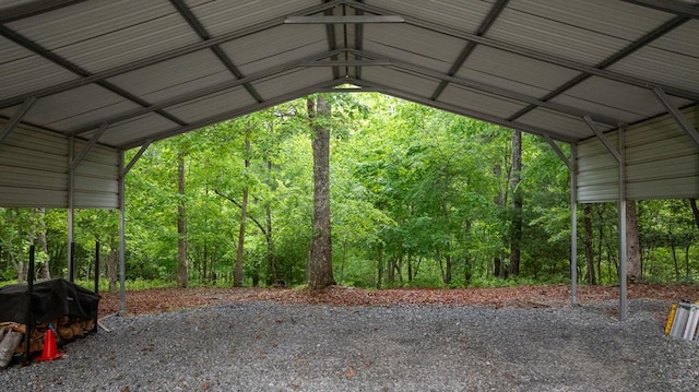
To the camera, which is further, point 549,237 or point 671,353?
point 549,237

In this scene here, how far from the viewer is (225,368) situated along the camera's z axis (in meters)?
5.20

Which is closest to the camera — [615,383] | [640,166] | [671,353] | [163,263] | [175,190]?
[615,383]

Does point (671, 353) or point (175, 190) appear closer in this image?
point (671, 353)

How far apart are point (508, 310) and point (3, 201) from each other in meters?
8.91

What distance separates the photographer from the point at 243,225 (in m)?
14.4

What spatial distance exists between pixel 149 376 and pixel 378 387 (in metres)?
2.67

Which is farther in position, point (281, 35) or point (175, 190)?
point (175, 190)

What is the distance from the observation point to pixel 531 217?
46.3 feet

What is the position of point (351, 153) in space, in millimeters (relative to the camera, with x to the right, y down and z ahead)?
(62, -1617, 16094)

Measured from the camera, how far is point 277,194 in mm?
14828

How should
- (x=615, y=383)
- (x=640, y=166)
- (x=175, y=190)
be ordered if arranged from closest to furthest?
(x=615, y=383) → (x=640, y=166) → (x=175, y=190)

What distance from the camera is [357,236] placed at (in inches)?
520

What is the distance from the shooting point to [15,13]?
3.87 m

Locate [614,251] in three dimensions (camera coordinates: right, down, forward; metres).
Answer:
(9.21, 1.94, 14.75)

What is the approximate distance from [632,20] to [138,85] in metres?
6.59

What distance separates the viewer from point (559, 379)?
4902 millimetres

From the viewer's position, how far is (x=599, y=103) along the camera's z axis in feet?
23.4

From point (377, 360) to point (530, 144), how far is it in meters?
14.0

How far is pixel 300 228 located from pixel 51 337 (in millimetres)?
9201

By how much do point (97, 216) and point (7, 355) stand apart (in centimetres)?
804

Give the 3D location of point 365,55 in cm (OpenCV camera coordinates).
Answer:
(29, -256, 769)

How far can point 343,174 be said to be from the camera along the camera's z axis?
47.2 feet
